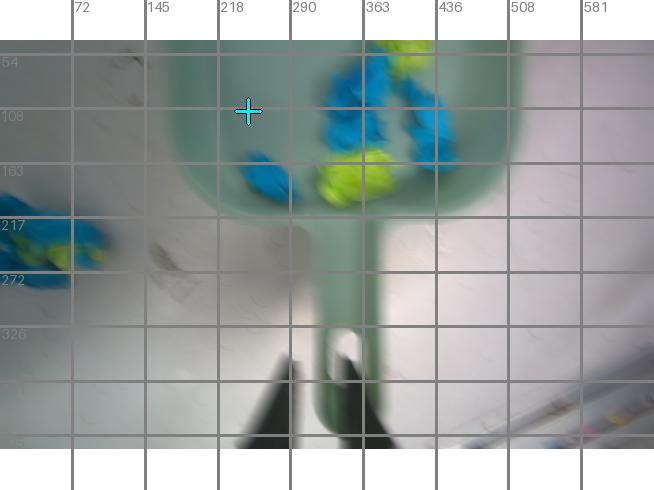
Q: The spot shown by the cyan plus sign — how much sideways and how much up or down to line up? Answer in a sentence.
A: In the wrist camera view, aligning the jaws with the spot shown by the cyan plus sign takes a move of 3.4cm left and 9.1cm up.
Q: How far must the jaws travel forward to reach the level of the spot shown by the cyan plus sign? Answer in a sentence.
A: The axial distance from the jaws to the spot shown by the cyan plus sign is 6.8cm.
